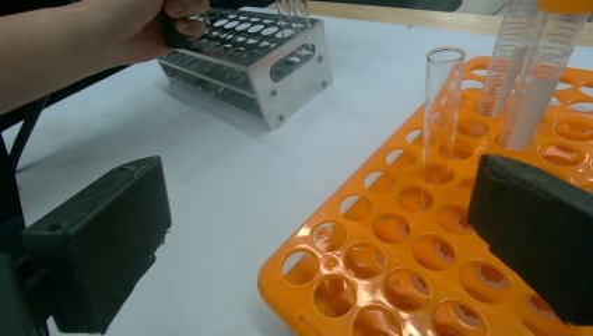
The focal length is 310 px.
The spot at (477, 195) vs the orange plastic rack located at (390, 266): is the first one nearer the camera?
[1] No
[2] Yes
2

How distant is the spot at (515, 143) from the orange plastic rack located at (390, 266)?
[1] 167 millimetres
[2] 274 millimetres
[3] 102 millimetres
3

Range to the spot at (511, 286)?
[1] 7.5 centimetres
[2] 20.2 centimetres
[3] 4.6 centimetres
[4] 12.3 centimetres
4

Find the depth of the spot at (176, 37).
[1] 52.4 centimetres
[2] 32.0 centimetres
2

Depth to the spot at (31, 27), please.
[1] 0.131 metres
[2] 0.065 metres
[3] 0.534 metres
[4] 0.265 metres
4

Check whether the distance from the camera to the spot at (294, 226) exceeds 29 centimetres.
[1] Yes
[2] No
2

